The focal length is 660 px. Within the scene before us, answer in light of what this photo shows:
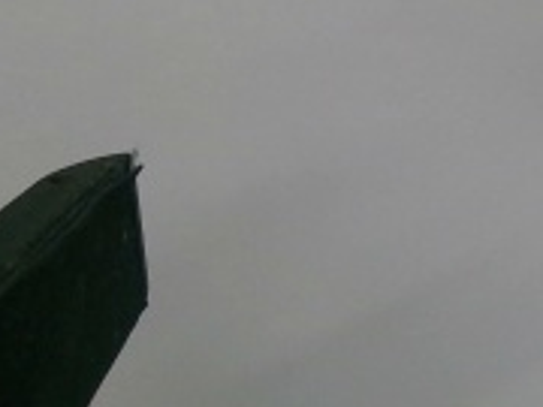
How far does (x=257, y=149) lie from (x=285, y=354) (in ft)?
0.302

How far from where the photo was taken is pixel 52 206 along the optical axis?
8.4cm

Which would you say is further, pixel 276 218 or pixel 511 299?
pixel 276 218

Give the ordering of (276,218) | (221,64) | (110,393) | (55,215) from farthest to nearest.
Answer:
(221,64) > (276,218) > (110,393) > (55,215)

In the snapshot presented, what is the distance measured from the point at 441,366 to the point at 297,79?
0.150 metres

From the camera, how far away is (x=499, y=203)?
0.810 ft

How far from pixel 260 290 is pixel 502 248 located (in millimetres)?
88

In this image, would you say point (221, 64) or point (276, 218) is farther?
point (221, 64)

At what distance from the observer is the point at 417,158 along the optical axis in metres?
0.264

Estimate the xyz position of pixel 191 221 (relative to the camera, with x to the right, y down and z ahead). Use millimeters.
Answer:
(-29, 6, 254)

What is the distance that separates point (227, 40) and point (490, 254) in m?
0.168

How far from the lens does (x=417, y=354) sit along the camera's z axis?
212mm

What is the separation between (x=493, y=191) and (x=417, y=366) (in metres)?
0.081

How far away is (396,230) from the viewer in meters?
0.243

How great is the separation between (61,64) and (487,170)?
0.661 ft

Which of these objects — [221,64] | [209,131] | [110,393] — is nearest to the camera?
[110,393]

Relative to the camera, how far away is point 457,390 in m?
0.203

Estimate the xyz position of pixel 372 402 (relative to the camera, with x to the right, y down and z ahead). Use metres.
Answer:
(0.031, 0.060, 0.204)

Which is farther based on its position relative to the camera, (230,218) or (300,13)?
(300,13)

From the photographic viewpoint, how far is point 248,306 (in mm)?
229

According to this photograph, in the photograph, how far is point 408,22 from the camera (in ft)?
1.064

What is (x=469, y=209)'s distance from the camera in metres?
0.246

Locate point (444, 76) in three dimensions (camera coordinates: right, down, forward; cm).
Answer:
(8.1, -5.9, 29.6)
